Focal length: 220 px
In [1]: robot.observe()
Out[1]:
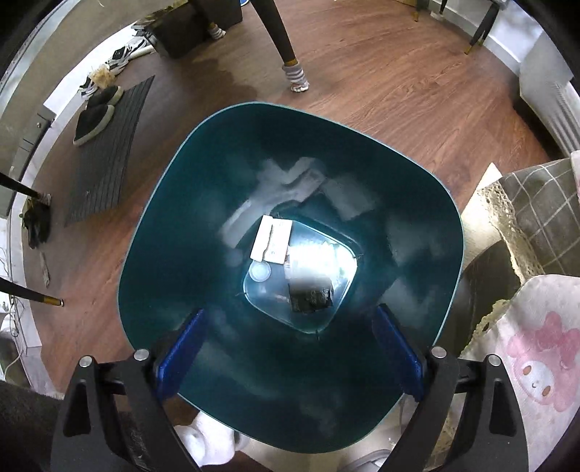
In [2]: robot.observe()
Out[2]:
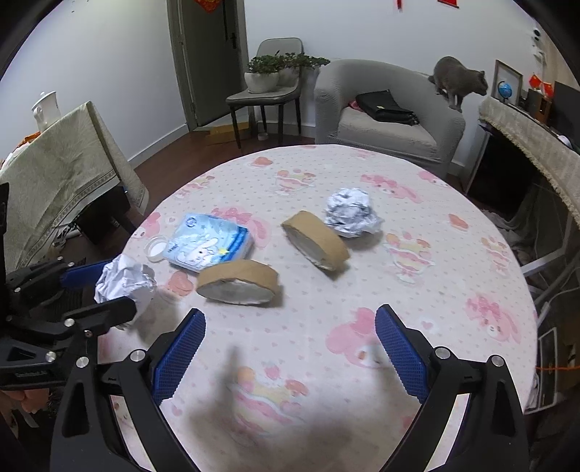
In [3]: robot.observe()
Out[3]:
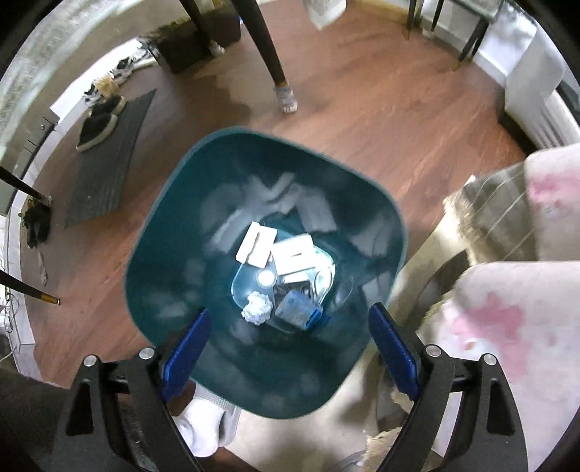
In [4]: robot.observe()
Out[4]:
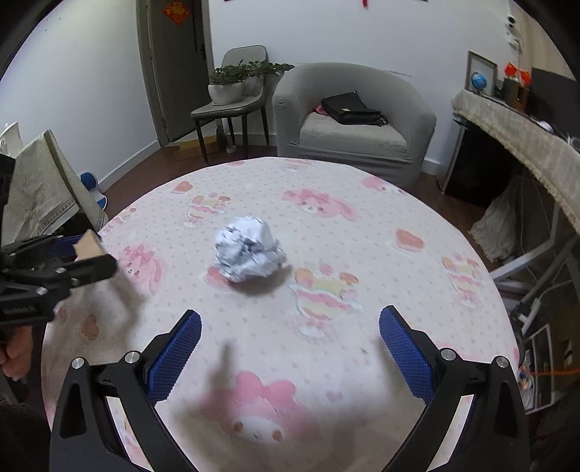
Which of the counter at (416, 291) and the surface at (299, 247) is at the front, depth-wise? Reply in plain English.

Looks like the counter at (416, 291).

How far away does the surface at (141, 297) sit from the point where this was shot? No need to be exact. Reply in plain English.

16 cm or so.

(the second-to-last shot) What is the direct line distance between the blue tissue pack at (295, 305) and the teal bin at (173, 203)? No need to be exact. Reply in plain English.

About 28 cm apart.

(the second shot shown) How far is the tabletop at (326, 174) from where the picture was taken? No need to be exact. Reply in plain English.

The depth is 28 cm.

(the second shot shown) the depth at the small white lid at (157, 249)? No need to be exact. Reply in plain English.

I'd estimate 21 cm.

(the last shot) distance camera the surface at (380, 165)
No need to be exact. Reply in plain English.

Depth: 87 cm.

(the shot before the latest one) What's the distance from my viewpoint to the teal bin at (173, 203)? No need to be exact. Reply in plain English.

21 cm from the camera.

